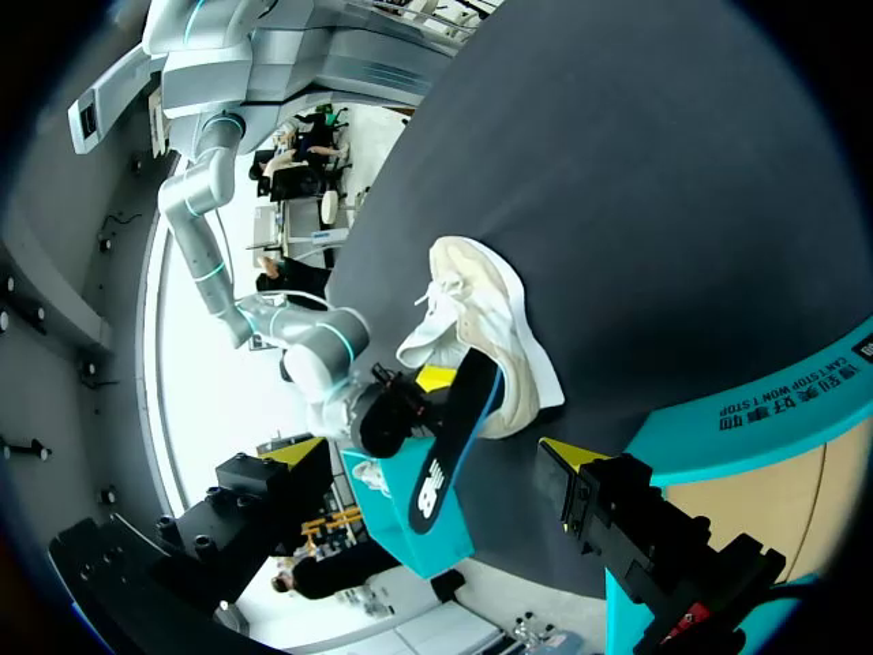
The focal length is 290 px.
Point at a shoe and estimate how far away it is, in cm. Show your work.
Pixel: (474, 296)
Edge pixels: (429, 289), (555, 406)
Apparent span = sqrt((555 - 429)^2 + (406 - 289)^2) = 172 px
Actual span ≈ 21.1 cm
Depth = focal length * actual span / apparent span = 290 * 21.1 / 172 = 35.6 cm
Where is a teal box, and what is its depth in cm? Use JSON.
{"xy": [431, 553], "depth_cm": 47.1}
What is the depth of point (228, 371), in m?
2.598
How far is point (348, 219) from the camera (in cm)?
314.0
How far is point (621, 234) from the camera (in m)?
0.237
